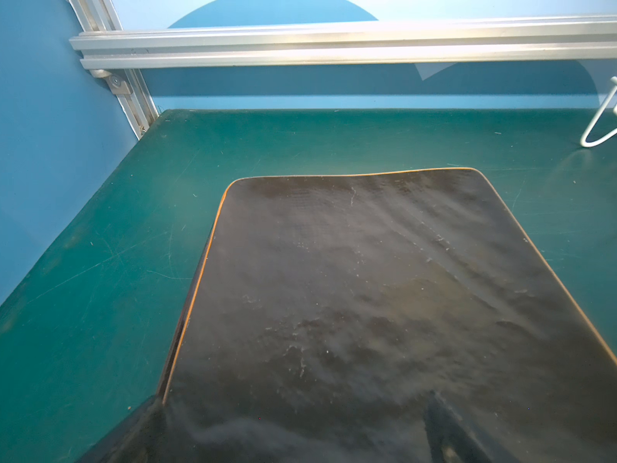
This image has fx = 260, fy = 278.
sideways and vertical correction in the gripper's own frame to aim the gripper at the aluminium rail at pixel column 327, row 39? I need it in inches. right by 1.7; up by 6.3
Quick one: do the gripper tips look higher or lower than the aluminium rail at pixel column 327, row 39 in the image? Lower.
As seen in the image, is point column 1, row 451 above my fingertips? No.
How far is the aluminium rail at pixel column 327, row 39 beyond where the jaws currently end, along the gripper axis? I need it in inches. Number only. 11.6
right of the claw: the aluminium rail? Yes.
